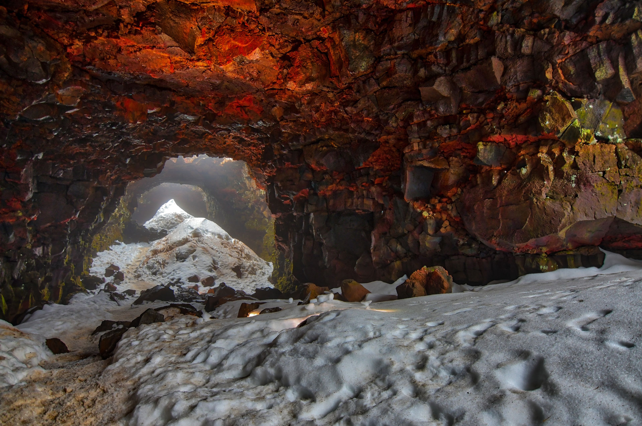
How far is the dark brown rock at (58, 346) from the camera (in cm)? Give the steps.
Endpoints: (46, 339), (69, 352)
Physical span ≈ 39.6 cm
Span in the image = √((69 − 46)² + (352 − 339)²) = 26 px
Focal length ≈ 320 px
Depth = focal length × physical span ÷ span in the image = 320 × 39.6 ÷ 26 = 487.4 cm
